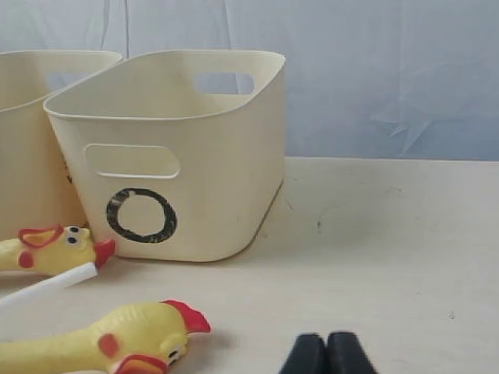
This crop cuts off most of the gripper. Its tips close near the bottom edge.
**Question:** How long is a straight line from the fingertips to the rubber chicken at (51, 250)? Reply in plain English.
**Answer:** The rubber chicken at (51, 250) lies roughly 40.2 cm from the fingertips.

